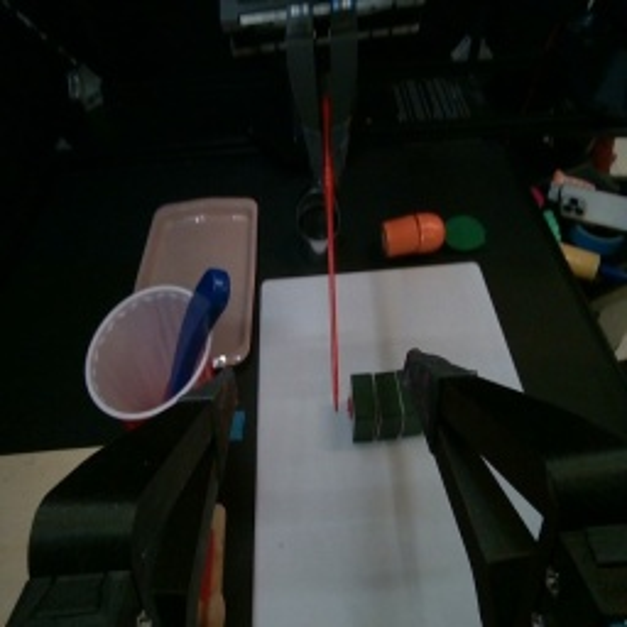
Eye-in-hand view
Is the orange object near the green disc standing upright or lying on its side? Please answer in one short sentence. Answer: It is lying on its side.
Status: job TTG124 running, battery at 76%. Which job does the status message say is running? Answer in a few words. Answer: Job TTG124
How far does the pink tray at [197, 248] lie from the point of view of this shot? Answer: 51.4 cm
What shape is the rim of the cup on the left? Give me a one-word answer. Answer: Round
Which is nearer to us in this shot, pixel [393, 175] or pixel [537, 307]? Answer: Pixel [537, 307]
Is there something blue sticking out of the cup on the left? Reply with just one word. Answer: Yes
